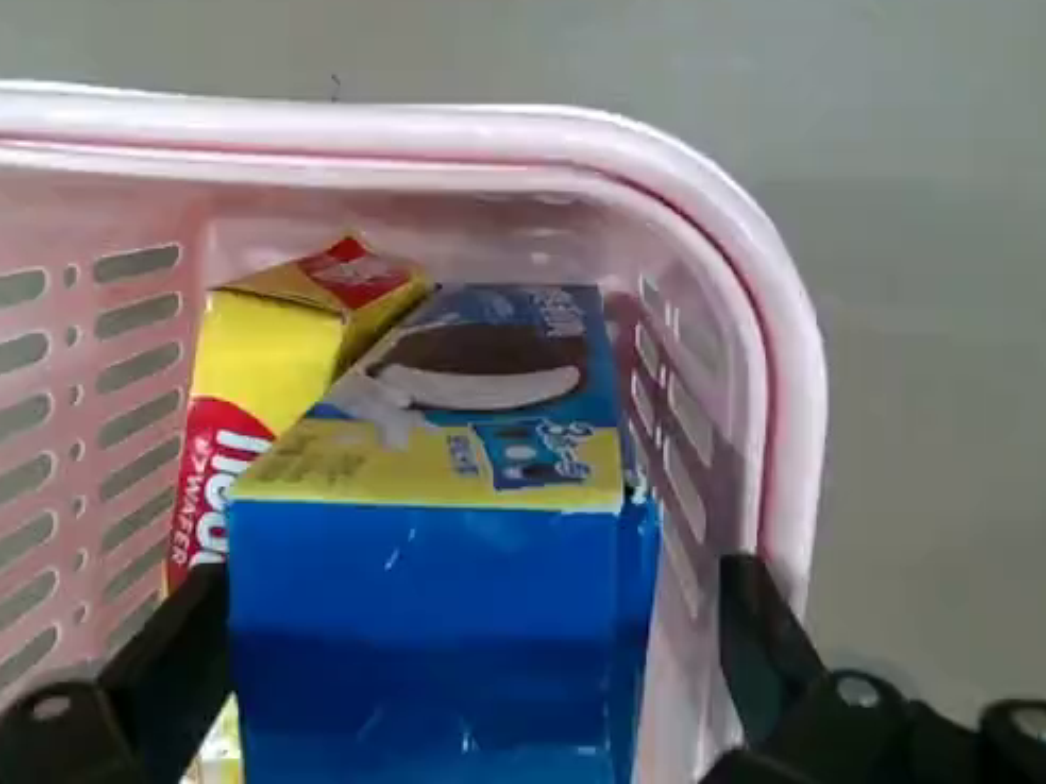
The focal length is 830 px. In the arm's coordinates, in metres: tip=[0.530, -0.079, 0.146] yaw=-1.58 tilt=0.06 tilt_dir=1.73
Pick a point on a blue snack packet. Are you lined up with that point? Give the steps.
Blue snack packet: pixel (451, 595)
Where the gripper would land: (484, 566)
Gap right in the picture ≈ -0.001 m
Gap up in the picture ≈ 0.012 m, ignoring height (the point only appears below the landing spot because of the viewpoint)
Picture right, in the arm's axes = (cos(yaw), sin(yaw)) = (cos(-1.58), sin(-1.58)) = (-0.009, -1.000)
Picture up, in the arm's axes = (-sin(yaw), cos(yaw)) = (1.000, -0.009)
Move = gap right × picture right + gap up × picture up = -0.001 × (-0.009, -1.000) + 0.012 × (1.000, -0.009) = (0.012, 0.001) m
New position = tip + move = (0.530, -0.079) + (0.012, 0.001) = (0.542, -0.078) m
Length of the move = √(0.012² + 0.001²) = 0.012 m
Lined up (within 0.02 m)? 0.012 < 0.02, so yes
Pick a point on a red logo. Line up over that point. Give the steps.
Red logo: pixel (213, 451)
Where the gripper would land: (484, 566)
Gap right in the picture ≈ -0.075 m
Gap up in the picture ≈ 0.004 m
Picture right, in the arm's axes = (cos(yaw), sin(yaw)) = (cos(-1.58), sin(-1.58)) = (-0.009, -1.000)
Picture up, in the arm's axes = (-sin(yaw), cos(yaw)) = (1.000, -0.009)
Move = gap right × picture right + gap up × picture up = -0.075 × (-0.009, -1.000) + 0.004 × (1.000, -0.009) = (0.005, 0.075) m
New position = tip + move = (0.530, -0.079) + (0.005, 0.075) = (0.535, -0.004) m
Length of the move = √(0.005² + 0.075²) = 0.075 m
Lined up already (within 0.02 m)? 0.075 ≥ 0.02, so no
